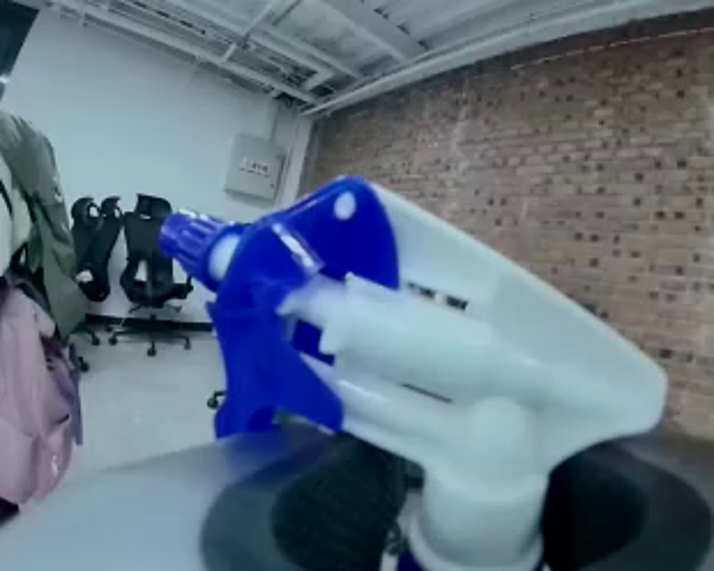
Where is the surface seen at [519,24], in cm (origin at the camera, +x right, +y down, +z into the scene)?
(92.5, -159.1, 158.1)

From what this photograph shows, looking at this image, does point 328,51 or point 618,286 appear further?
point 328,51

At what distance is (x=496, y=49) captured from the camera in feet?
5.587

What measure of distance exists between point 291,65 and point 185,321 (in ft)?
8.300

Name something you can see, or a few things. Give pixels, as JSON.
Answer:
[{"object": "white spray bottle", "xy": [459, 399]}]

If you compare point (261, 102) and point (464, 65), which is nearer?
point (464, 65)

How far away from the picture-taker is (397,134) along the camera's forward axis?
2.423m

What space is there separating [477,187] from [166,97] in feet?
9.247

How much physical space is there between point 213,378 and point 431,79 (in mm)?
2614

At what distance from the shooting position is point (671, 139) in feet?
3.338

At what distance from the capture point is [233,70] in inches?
107.31

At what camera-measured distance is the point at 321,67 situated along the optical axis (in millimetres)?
2718

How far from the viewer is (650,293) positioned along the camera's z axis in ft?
3.648

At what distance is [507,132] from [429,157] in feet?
1.934

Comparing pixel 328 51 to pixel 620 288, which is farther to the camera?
pixel 328 51

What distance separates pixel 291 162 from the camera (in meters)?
3.514

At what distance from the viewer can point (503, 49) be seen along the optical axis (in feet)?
5.537

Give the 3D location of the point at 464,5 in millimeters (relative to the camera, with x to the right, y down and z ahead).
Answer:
(630, -1857, 1774)
